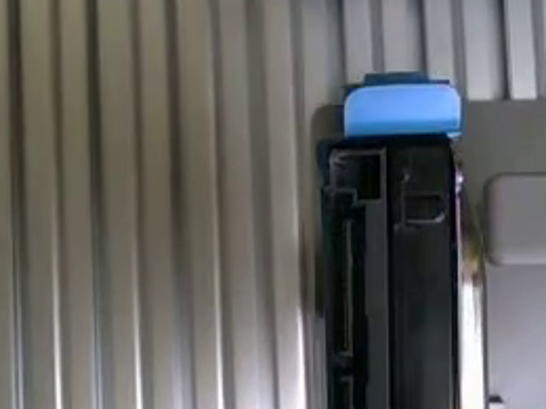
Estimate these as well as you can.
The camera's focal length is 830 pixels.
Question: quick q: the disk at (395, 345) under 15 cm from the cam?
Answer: Yes

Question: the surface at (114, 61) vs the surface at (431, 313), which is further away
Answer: The surface at (114, 61)

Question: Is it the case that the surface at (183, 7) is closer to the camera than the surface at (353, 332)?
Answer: No

